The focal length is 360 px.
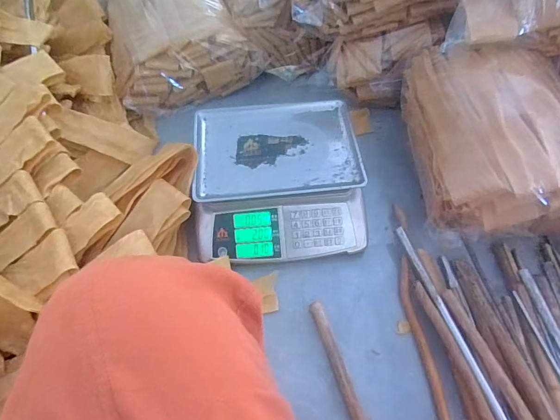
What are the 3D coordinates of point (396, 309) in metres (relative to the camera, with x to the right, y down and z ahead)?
(0.222, 0.190, 0.695)

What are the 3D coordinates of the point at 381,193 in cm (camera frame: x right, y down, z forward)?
(23.4, -3.9, 84.4)

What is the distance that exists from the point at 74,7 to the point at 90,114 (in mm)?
346

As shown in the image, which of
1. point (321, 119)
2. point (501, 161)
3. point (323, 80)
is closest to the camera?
point (501, 161)

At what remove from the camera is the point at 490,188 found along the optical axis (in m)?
0.610

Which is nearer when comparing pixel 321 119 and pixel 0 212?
pixel 0 212

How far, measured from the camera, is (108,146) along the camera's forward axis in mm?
811

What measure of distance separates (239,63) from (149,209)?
0.448 metres

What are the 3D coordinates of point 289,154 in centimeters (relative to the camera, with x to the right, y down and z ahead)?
(2.1, -11.6, 76.5)

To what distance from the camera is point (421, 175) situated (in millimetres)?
756

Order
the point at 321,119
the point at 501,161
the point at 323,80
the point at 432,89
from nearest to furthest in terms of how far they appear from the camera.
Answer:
the point at 501,161 → the point at 432,89 → the point at 321,119 → the point at 323,80

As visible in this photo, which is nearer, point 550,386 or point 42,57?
point 550,386

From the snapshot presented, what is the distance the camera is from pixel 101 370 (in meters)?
0.188

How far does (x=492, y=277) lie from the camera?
2.393 feet

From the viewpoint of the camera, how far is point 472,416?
0.586m

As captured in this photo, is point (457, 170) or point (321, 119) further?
point (321, 119)

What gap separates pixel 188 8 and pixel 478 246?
0.836 metres

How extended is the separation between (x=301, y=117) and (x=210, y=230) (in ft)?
1.063

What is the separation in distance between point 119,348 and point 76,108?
0.867 meters

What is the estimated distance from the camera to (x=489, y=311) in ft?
2.068

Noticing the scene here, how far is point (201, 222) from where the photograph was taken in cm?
72.6

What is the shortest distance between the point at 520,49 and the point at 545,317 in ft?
1.639

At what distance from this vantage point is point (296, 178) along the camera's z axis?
29.15 inches
